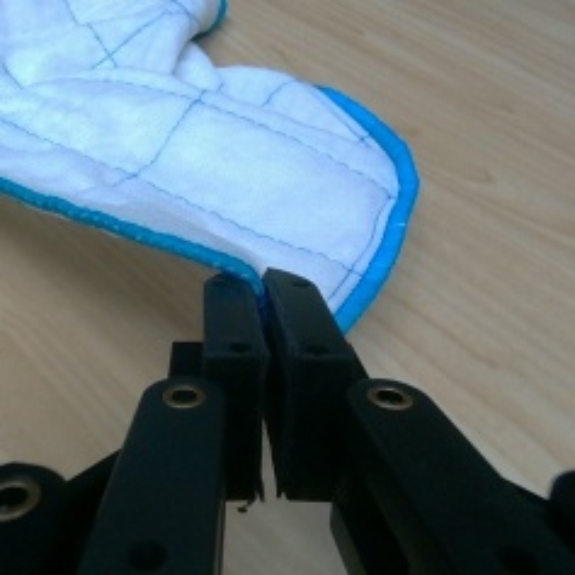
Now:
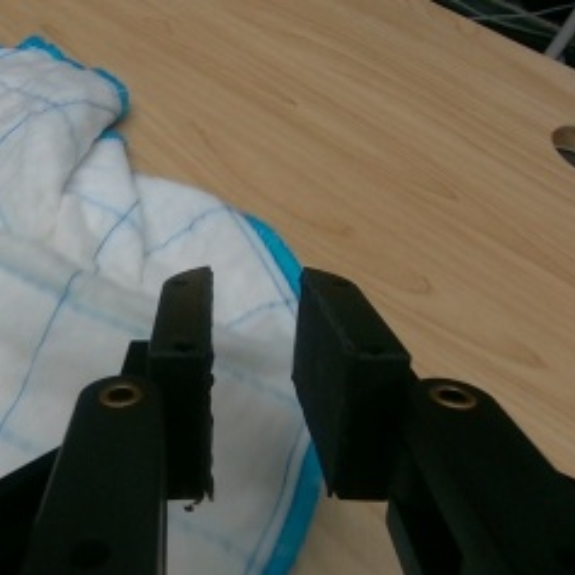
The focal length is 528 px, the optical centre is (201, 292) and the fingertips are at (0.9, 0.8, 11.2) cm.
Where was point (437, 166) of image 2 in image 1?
[495, 86]
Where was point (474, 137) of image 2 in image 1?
[530, 64]
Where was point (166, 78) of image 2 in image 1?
[246, 8]
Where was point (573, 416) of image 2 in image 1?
out of view
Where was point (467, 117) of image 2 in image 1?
[523, 49]
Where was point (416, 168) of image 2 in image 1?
[475, 87]
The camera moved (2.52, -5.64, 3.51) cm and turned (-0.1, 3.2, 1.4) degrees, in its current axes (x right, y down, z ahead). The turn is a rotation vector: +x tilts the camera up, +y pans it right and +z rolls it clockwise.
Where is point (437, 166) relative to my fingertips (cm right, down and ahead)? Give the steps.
In image 1: (495, 86)
Lens distortion: small
Without the rotation = (495, 86) rotated by (0.1, -3.2, -1.4) degrees = (453, 84)
Parallax in y = 84 - 166 = -82 px
Pixels from centre = 84 - 292 = -208 px
Depth = (focal length * move down - pixels from centre * move ahead) / parallax = (528 * (-5.64) - (-208) * 3.51) / (-82) = (-2977.92 - (-730.08)) / (-82) = -2247.84 / (-82) = 27.4 cm
Right of the camera = (x - centre x) * depth / focal length = (437 - 201) * 27.4 / 528 = 12.2 cm
Down from the camera = (y - centre y) * depth / focal length = (166 - 292) * 27.4 / 528 = -6.5 cm
From the fingertips = (right, down, depth) - fingertips = (12.2, -6.5, 27.4) - (0.9, 0.8, 11.2) = (11.3, -7.3, 16.2) cm
Between the fingers? no
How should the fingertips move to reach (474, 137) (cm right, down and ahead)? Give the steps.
In image 1: (530, 64)
Lens distortion: small
Without the rotation = (530, 64) rotated by (0.1, -3.2, -1.4) degrees = (485, 63)
Parallax in y = 63 - 137 = -74 px
Pixels from centre = 63 - 292 = -229 px
Depth = (focal length * move down - pixels from centre * move ahead) / parallax = (528 * (-5.64) - (-229) * 3.51) / (-74) = (-2977.92 - (-803.79)) / (-74) = -2174.13 / (-74) = 29.4 cm
Right of the camera ≈ 15.3 cm
Down from the camera ≈ -8.8 cm
From the fingertips = (right, down, depth) - fingertips = (15.3, -8.8, 29.4) - (0.9, 0.8, 11.2) = (14.4, -9.6, 18.2) cm
Between the fingers? no
